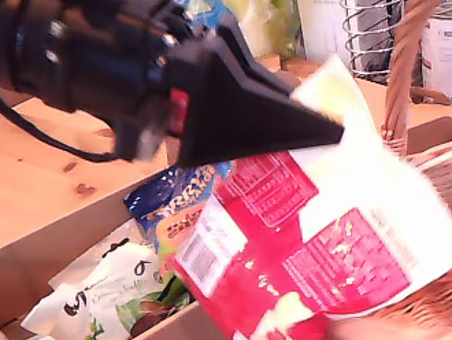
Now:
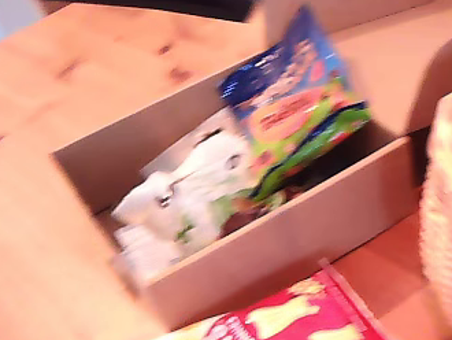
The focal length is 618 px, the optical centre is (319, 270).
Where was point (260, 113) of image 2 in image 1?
[166, 222]
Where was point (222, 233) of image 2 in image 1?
[130, 336]
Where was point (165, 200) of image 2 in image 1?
[73, 309]
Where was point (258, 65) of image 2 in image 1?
[162, 179]
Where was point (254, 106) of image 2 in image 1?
[160, 216]
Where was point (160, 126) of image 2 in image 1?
[67, 239]
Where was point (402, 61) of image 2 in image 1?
hidden
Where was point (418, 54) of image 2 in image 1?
hidden
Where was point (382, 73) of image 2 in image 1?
hidden
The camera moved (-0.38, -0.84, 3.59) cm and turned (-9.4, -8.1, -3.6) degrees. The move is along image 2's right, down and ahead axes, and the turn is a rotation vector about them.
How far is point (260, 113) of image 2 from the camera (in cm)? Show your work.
In image 1: (166, 222)
Lens distortion: small
Corrected for the turn = (166, 222) rotated by (9.4, 8.1, 3.6) degrees = (260, 113)
Disparity in x = 260 - 260 = 0 px, too small to triangulate
Depth by eye ≈ 46.6 cm
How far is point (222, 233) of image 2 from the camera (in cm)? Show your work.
In image 1: (130, 336)
Lens distortion: small
Corrected for the turn = (130, 336) rotated by (9.4, 8.1, 3.6) degrees = (222, 225)
Disparity in y = 225 - 233 = -8 px, too small to triangulate
Depth by eye ≈ 41.6 cm
